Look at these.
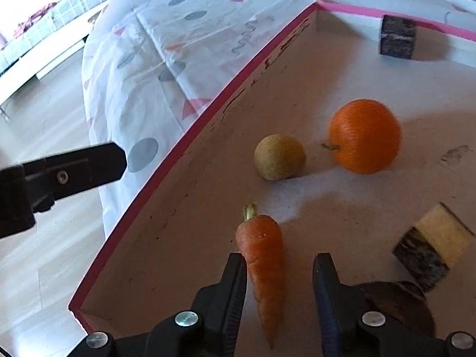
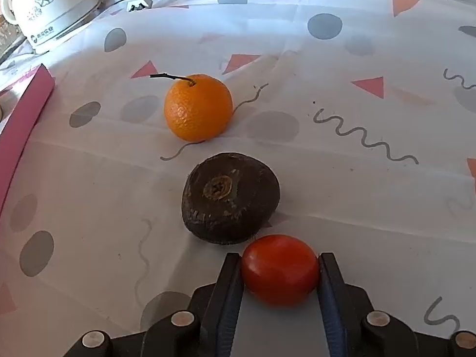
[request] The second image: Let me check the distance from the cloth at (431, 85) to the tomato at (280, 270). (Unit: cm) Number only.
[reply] 17.5
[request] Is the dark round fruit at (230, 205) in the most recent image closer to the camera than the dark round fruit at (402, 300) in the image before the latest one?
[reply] no
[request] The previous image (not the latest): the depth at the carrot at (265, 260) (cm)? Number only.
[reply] 12.8
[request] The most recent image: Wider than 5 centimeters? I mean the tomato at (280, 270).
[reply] no
